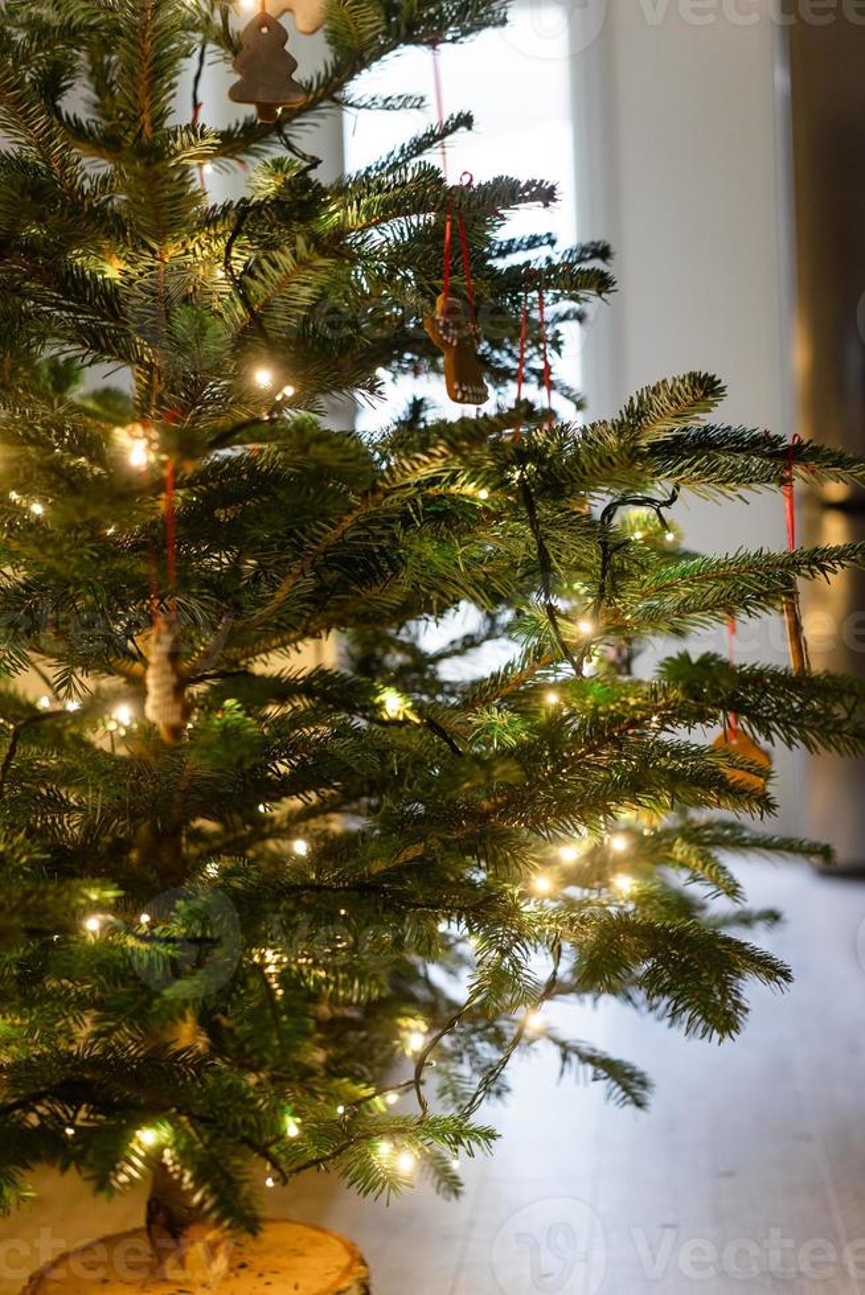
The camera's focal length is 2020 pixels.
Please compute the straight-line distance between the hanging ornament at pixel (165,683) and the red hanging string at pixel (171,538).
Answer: 8.0 cm
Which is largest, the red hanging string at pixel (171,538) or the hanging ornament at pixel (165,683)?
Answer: the red hanging string
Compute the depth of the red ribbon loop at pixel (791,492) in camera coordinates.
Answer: 113.4 cm
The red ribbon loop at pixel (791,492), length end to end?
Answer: 6.9 cm
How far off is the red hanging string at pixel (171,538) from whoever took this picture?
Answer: 105.9 cm
